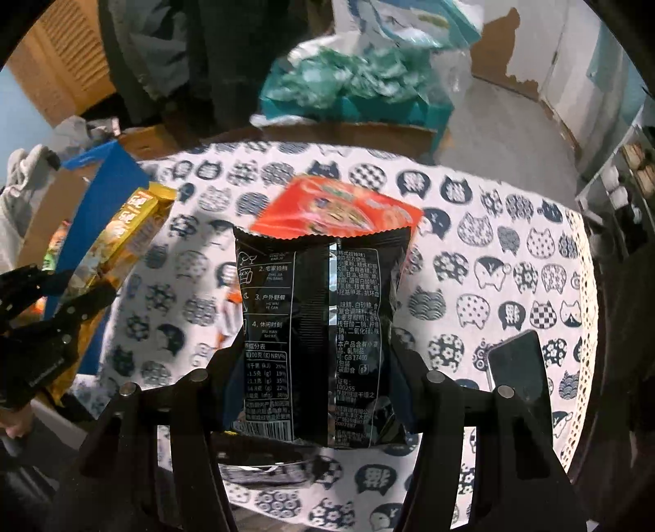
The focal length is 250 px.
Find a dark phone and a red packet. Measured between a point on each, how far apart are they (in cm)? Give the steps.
Dark phone: pixel (515, 364), depth ≈ 18.1 cm
Red packet: pixel (315, 206), depth ≈ 22.3 cm
Gap in the image plane ≈ 25.2 cm
Depth gap = 22.3 - 18.1 = 4.2 cm
Distance = √(gap in the image plane² + depth gap²) = √(25.2² + 4.2²) = 25.5 cm
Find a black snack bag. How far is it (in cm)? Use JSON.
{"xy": [317, 296], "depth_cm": 10.0}
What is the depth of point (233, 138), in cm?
69.4
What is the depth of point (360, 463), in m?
0.170
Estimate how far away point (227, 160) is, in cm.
30.0
